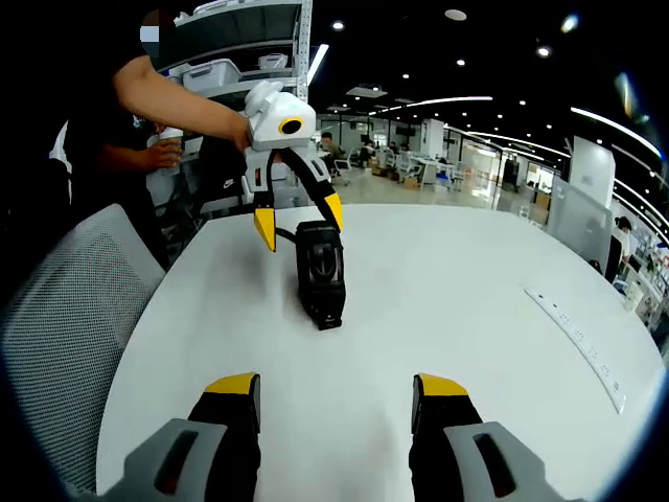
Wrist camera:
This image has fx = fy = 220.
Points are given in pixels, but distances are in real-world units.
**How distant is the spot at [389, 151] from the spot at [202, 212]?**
183.1 inches

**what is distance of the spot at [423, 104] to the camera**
159.5 inches

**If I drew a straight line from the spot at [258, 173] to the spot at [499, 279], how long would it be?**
15.0 inches

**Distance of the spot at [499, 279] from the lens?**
11.2 inches

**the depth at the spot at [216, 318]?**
8.5 inches

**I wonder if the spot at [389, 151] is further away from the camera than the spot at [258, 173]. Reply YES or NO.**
YES

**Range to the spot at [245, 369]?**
6.5 inches

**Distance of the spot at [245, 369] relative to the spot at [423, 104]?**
239.8 inches

